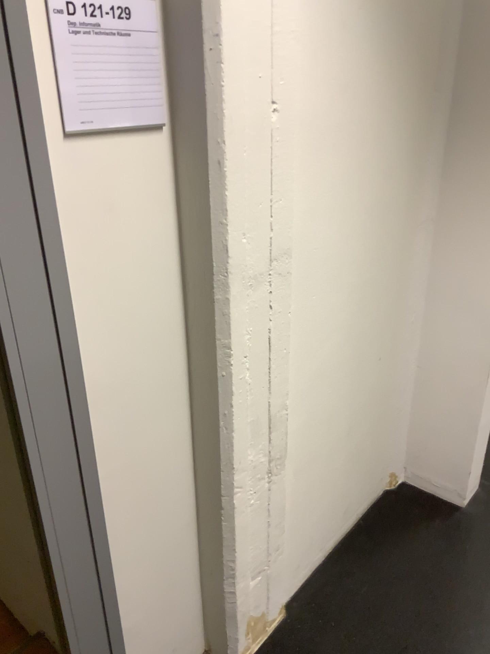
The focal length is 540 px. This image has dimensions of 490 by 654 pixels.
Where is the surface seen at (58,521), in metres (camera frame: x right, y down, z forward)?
(-0.37, 0.41, 1.08)

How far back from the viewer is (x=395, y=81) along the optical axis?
4.76 ft

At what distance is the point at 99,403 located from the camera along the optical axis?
42.8 inches

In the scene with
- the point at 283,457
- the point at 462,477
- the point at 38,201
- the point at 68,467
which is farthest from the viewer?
the point at 462,477

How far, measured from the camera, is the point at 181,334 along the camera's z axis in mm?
1220

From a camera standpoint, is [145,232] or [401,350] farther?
[401,350]

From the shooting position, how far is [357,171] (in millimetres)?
1423

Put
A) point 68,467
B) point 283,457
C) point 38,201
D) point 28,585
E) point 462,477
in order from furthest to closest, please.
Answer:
point 462,477
point 28,585
point 283,457
point 68,467
point 38,201

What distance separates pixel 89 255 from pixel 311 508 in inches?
45.8

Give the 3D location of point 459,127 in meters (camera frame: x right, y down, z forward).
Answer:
(0.68, -0.60, 1.69)

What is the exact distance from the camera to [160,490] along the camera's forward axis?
131cm

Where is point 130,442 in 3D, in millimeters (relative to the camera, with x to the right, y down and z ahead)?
(-251, 269, 1185)

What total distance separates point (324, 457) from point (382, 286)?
0.58 meters

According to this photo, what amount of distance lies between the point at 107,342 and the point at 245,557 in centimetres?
79

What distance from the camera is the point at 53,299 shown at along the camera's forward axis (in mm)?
941

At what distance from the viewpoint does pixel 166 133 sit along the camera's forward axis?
1.04 meters

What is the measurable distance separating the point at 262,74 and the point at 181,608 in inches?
53.9

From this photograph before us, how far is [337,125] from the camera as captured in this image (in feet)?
4.23

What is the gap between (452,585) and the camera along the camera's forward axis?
1807 mm

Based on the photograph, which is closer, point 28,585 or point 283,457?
point 283,457

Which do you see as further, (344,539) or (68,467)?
(344,539)

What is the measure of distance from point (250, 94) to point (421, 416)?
60.0 inches

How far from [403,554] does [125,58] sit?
1.80 meters
